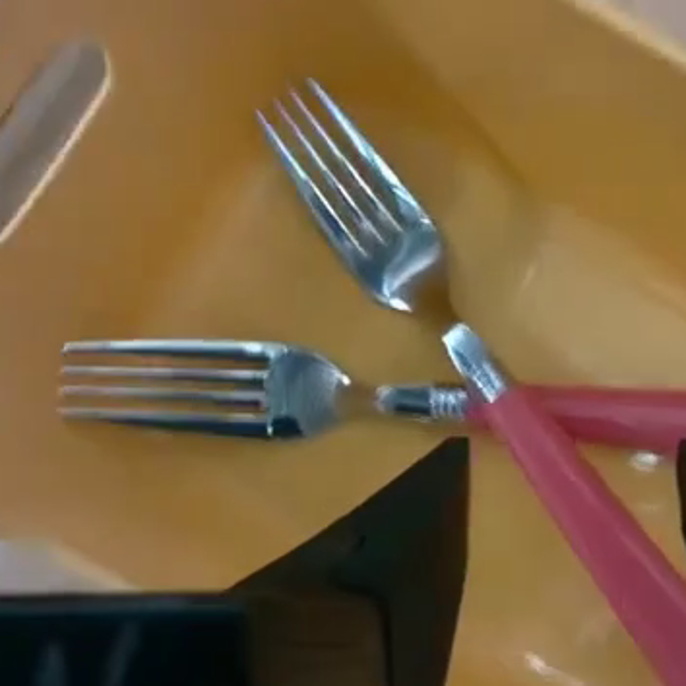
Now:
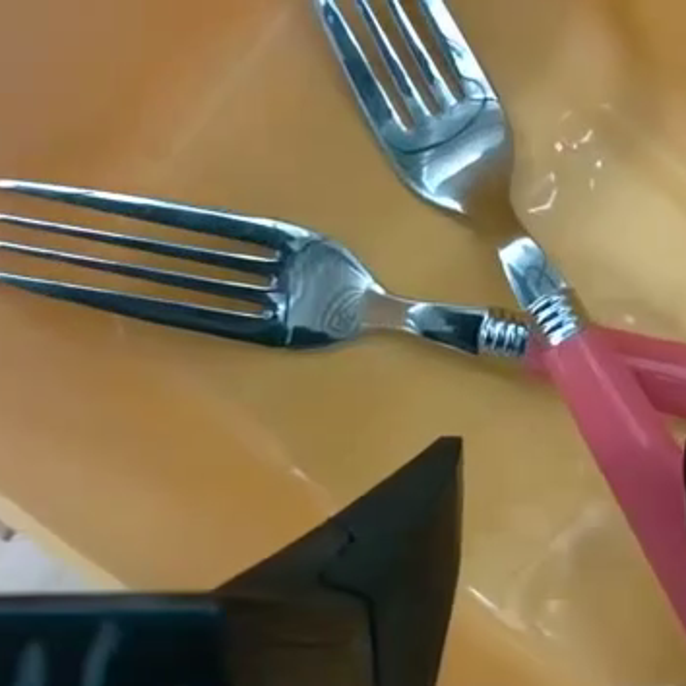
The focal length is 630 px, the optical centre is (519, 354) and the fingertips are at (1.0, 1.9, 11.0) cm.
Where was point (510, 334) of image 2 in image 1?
[452, 399]
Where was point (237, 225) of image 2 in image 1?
[234, 349]
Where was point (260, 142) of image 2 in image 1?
[252, 282]
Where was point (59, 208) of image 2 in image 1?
[109, 356]
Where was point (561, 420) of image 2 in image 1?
[507, 464]
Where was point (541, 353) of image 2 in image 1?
[480, 410]
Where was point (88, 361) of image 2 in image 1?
[132, 466]
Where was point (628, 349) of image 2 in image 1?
[549, 397]
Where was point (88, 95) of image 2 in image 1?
[125, 269]
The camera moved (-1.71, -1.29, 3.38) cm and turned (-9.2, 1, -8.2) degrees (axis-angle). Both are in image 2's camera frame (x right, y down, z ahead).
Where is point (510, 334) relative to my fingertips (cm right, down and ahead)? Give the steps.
Match in image 1: (452, 399)
Lens distortion: small
Corrected for the turn = (452, 399) rotated by (9.2, -1, 8.2) degrees = (442, 287)
Parallax in x = 442 − 510 = -68 px
Pixels from centre = 442 − 519 = -77 px
Depth = (focal length × move right − pixels from centre × move ahead) / parallax = (630 × (-1.71) − (-77) × 3.38) / (-68) = (-1077.3 − (-260.26)) / (-68) = -817.04 / (-68) = 12.0 cm
Right of the camera = (x − centre x) × depth / focal length = (510 − 519) × 12.0 / 630 = -0.2 cm
Down from the camera = (y − centre y) × depth / focal length = (334 − 354) × 12.0 / 630 = -0.4 cm
Offset = (right, down, depth) − fingertips = (-0.2, -0.4, 12.0) − (1.0, 1.9, 11.0) = (-1.2, -2.3, 1.0) cm
Would the fingertips close on that exact spot? no
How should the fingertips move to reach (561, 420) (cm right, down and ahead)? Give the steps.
Match in image 1: (507, 464)
Lens distortion: small
Corrected for the turn = (507, 464) rotated by (9.2, -1, 8.2) degrees = (488, 359)
Parallax in x = 488 − 561 = -73 px
Pixels from centre = 488 − 519 = -31 px
Depth = (focal length × move right − pixels from centre × move ahead) / parallax = (630 × (-1.71) − (-31) × 3.38) / (-73) = (-1077.3 − (-104.78)) / (-73) = -972.52 / (-73) = 13.3 cm
Right of the camera = (x − centre x) × depth / focal length = (561 − 519) × 13.3 / 630 = 0.9 cm
Down from the camera = (y − centre y) × depth / focal length = (420 − 354) × 13.3 / 630 = 1.4 cm
Offset = (right, down, depth) − fingertips = (0.9, 1.4, 13.3) − (1.0, 1.9, 11.0) = (-0.1, -0.5, 2.3) cm
Would the fingertips close on that exact spot? no
